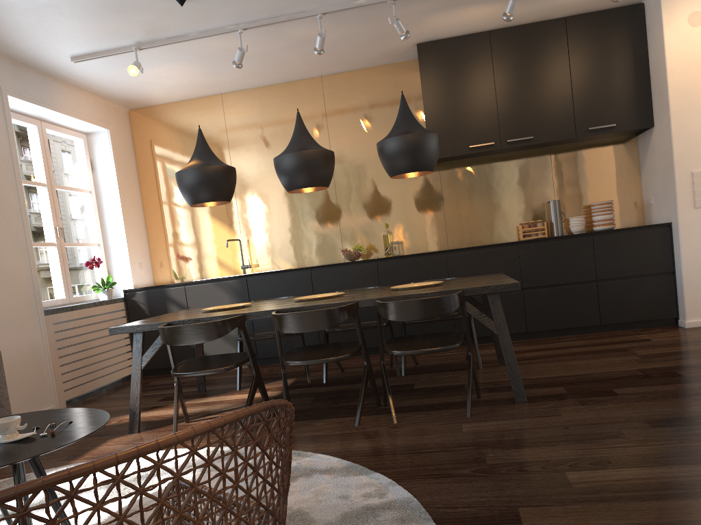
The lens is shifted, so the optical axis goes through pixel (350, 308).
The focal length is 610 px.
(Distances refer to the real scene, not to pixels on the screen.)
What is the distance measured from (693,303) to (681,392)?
2.16 metres

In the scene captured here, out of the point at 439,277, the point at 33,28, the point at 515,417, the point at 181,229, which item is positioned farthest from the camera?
the point at 181,229

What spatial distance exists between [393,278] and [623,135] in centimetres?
259

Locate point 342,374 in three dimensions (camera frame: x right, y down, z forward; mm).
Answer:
(-64, 537, 4896)

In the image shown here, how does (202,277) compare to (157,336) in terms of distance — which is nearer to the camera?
(157,336)

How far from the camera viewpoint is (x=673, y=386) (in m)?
3.35

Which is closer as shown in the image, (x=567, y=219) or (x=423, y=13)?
(x=423, y=13)

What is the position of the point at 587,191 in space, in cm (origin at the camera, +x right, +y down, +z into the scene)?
(229, -113, 586)

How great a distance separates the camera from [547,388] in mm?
3645

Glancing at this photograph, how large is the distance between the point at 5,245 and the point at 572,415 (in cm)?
406

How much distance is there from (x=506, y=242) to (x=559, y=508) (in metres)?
3.82

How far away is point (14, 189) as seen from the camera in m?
4.62

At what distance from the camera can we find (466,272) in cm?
542

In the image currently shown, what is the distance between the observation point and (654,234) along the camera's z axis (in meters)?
5.15

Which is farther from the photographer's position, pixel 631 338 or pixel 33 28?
pixel 631 338

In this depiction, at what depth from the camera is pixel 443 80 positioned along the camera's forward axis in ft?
18.1

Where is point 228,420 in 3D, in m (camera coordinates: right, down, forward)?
(-0.18, 0.17, 0.91)

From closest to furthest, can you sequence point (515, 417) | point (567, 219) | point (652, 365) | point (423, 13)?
point (515, 417) → point (652, 365) → point (423, 13) → point (567, 219)

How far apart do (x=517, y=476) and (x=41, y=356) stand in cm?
388

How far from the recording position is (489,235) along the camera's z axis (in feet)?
19.8

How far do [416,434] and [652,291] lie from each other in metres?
3.21

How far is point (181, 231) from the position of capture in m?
6.54

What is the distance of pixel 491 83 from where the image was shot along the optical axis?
17.9 feet
